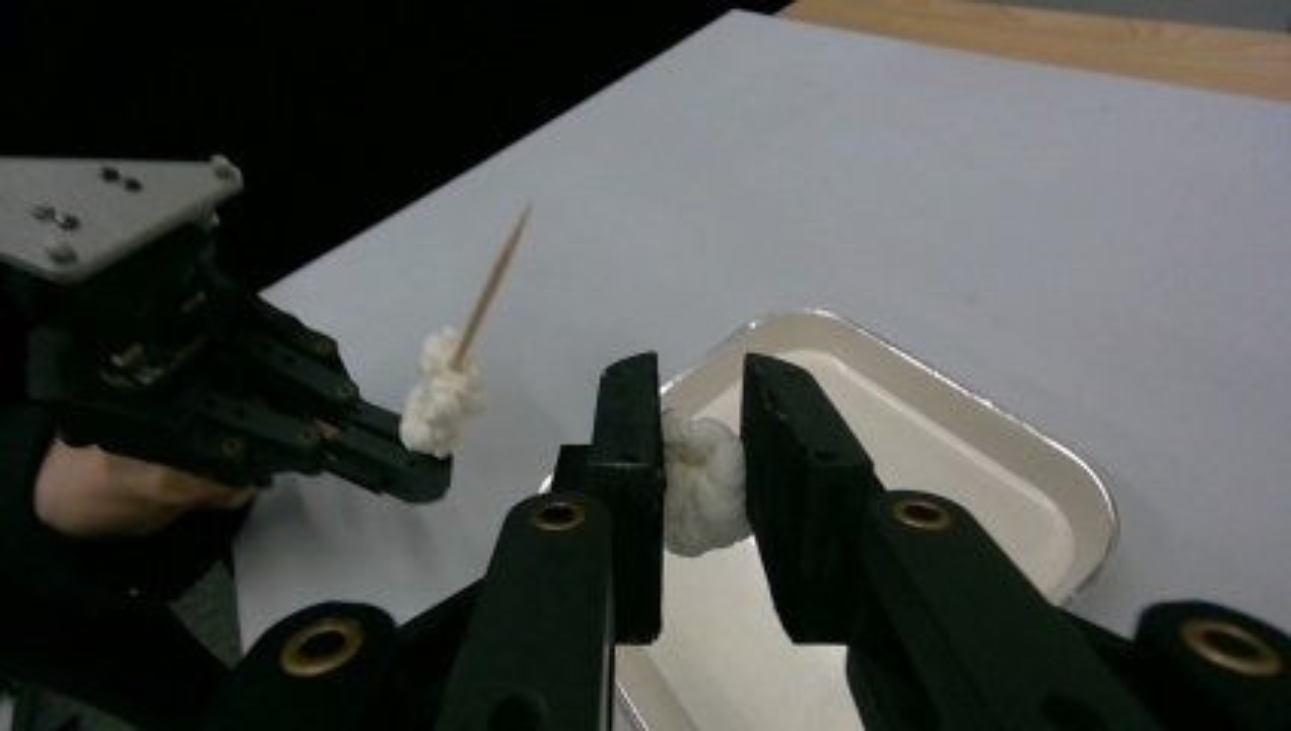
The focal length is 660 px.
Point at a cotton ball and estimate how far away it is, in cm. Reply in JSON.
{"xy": [704, 522], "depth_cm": 9.3}
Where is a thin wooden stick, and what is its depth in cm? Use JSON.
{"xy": [519, 233], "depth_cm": 42.5}
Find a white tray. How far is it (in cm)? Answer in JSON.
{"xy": [723, 677], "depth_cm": 20.4}
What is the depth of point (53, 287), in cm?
16.5
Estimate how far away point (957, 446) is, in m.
0.23
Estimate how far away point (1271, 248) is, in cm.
24.8
